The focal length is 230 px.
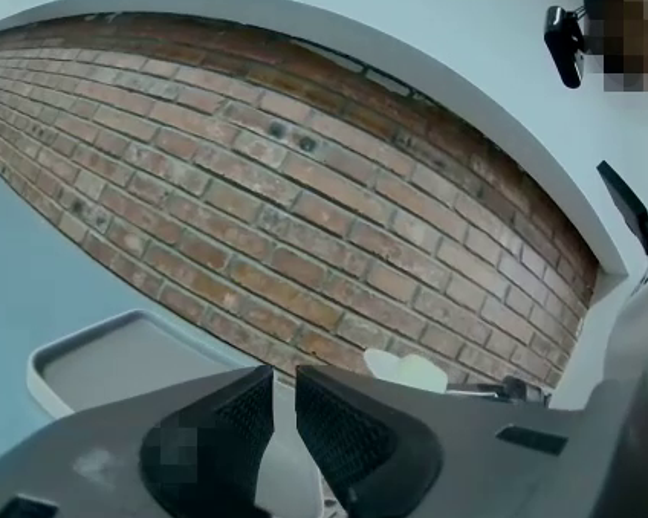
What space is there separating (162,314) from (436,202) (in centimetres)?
62.0

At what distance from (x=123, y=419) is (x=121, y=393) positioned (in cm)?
20.3

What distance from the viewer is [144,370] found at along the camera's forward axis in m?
0.210

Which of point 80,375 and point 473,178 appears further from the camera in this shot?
point 473,178

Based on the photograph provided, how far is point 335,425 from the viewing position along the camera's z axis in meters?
0.080

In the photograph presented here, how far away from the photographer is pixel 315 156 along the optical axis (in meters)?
0.450

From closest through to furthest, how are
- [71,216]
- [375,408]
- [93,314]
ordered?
[375,408] < [93,314] < [71,216]

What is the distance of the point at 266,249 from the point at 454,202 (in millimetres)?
426

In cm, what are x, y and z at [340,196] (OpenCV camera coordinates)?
(3.4, -12.5, 45.9)

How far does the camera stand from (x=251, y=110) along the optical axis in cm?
42.9

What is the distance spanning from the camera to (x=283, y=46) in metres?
0.433

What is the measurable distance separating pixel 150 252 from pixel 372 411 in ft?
1.664

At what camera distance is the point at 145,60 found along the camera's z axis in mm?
379

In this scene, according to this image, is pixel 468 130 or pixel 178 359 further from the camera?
pixel 468 130

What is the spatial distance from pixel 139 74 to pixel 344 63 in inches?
20.88

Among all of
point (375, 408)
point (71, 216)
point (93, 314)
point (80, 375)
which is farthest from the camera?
point (71, 216)

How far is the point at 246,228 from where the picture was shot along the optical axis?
43.2 centimetres

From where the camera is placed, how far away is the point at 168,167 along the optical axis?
1.325 feet

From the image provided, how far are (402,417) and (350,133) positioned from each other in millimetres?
507

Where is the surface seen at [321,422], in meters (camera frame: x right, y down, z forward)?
(0.001, 0.070, 0.089)

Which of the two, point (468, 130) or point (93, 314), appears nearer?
point (93, 314)

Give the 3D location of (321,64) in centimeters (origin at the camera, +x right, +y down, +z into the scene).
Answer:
(1.3, -45.2, 44.7)

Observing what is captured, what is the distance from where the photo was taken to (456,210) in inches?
19.57
